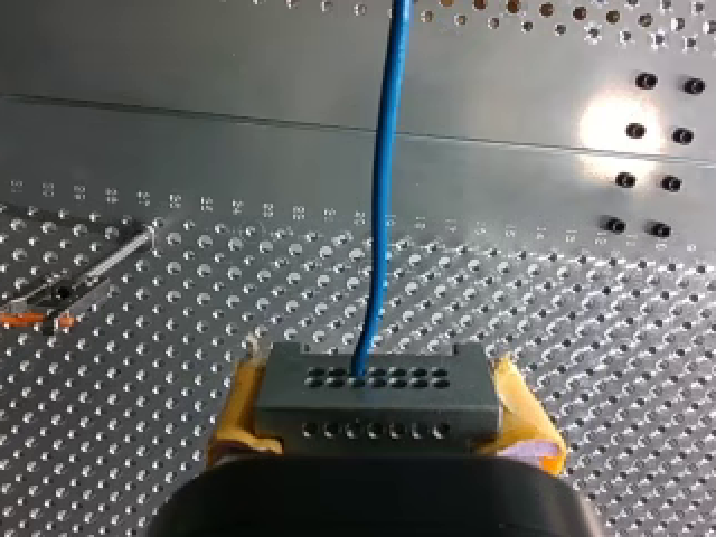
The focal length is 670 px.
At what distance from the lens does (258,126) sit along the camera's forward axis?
425 millimetres

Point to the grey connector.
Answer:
(377,388)

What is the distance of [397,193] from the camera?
43.6 centimetres

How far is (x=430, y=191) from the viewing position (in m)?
0.436

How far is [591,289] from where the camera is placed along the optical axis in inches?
17.86

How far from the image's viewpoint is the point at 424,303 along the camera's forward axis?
0.460 m

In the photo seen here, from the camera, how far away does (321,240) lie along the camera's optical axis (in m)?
0.445

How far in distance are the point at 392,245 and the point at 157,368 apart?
18.5cm

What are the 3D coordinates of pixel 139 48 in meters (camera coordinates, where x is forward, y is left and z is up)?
(0.412, 0.131, 0.132)

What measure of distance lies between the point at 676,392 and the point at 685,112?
0.635ft

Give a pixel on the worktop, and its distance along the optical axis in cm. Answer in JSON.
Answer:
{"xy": [674, 370], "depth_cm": 47.0}

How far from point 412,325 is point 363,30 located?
7.58 inches

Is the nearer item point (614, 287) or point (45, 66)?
point (45, 66)

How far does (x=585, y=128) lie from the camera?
424 millimetres

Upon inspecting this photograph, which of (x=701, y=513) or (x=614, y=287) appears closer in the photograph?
(x=614, y=287)

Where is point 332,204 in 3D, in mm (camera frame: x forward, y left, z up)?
(439, 17, 41)

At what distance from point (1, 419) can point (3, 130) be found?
20.4 cm

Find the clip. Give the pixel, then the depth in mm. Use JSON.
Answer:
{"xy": [59, 300], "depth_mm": 309}

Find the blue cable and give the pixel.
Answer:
(383, 202)

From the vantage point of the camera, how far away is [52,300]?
310mm

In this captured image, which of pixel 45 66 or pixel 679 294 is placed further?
pixel 679 294
